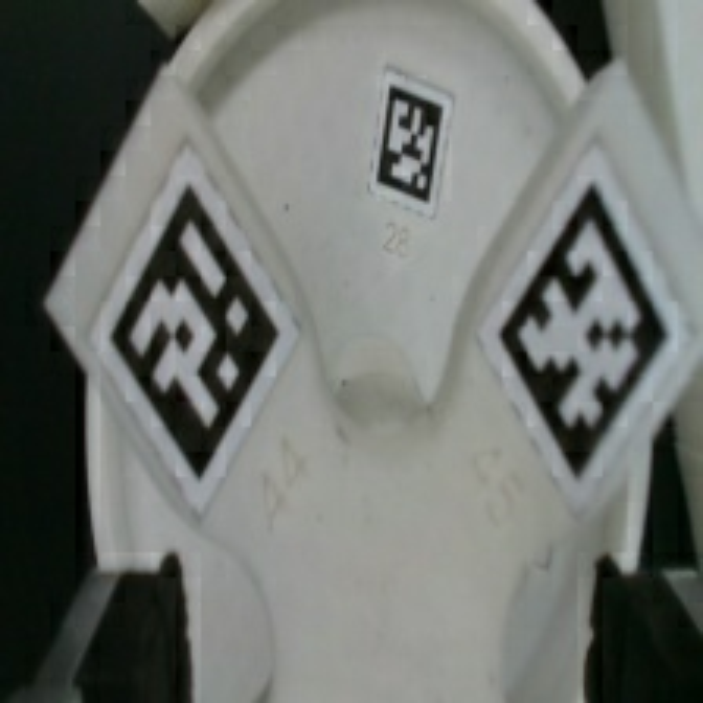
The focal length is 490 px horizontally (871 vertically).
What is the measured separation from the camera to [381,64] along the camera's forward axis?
183 millimetres

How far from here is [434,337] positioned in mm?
191

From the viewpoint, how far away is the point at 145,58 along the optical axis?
186 millimetres

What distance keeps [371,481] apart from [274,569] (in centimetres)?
1.9

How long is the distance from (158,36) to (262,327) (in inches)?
5.30

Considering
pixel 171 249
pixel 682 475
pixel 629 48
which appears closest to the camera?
pixel 171 249

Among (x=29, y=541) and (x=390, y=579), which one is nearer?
(x=390, y=579)

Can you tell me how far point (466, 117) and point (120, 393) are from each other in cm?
14.0

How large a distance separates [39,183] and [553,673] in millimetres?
226

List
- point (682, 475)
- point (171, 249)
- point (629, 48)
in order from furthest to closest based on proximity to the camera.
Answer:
point (682, 475) → point (629, 48) → point (171, 249)

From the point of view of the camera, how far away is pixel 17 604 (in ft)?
0.655

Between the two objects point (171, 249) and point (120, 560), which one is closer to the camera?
point (171, 249)

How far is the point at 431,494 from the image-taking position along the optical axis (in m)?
0.084

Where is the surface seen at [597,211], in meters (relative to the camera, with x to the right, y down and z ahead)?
(0.039, -0.012, 0.080)

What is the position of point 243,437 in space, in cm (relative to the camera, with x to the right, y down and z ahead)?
(-1.9, 0.9, 8.3)

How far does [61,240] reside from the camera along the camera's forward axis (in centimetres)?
19.1

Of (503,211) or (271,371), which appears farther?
(503,211)

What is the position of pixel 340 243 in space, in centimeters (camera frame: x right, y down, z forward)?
(-0.6, -2.2, 18.8)

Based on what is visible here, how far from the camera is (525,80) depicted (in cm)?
18.2

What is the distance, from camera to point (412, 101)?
18.4cm

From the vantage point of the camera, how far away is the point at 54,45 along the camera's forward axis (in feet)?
0.609

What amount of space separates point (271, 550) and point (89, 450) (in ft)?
0.400

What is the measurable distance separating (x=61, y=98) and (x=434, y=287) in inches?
5.76
